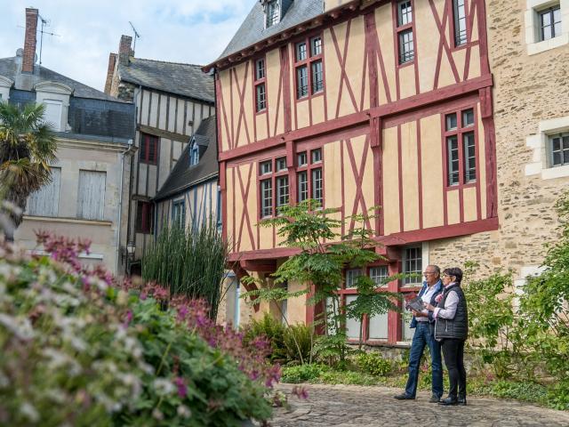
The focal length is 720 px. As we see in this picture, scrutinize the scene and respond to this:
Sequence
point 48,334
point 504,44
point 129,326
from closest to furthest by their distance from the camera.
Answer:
1. point 48,334
2. point 129,326
3. point 504,44

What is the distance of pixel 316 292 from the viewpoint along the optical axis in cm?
1059

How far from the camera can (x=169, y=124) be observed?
22.5m

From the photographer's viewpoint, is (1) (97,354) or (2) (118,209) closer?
(1) (97,354)

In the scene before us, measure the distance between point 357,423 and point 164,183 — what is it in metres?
17.3

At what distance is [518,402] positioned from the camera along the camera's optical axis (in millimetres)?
7891

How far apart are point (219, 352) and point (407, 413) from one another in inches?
139

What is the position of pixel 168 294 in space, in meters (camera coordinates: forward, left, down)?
(3.85, 0.62, 0.44)

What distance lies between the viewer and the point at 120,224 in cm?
1981

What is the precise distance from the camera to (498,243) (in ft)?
35.3

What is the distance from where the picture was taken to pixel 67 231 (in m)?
19.3

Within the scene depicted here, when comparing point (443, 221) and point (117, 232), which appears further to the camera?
point (117, 232)

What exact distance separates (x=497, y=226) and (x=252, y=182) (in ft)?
20.6

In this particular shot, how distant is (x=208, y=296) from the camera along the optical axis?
13016mm

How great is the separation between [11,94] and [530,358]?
16479mm

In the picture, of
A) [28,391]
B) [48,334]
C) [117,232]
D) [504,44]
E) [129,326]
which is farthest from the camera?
[117,232]

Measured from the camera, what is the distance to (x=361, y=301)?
1048cm

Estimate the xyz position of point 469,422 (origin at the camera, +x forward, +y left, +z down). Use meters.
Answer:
(5.93, -1.54, 1.74)

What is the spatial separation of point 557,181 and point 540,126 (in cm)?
87

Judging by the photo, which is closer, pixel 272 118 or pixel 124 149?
pixel 272 118

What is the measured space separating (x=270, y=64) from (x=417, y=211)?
5.25 metres

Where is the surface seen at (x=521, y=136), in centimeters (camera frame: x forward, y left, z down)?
(1063, -352, -114)

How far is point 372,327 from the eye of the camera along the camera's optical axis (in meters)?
13.2
